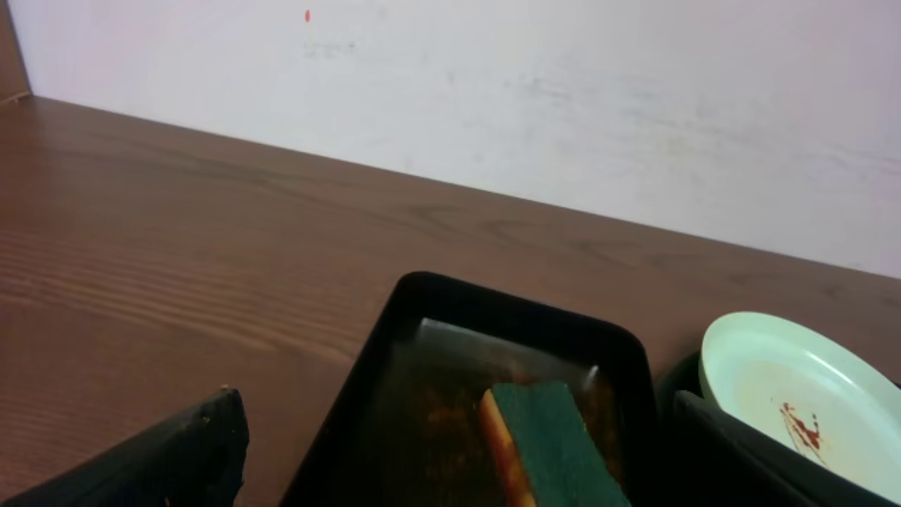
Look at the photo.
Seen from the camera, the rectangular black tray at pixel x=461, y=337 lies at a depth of thirty-six centimetres.
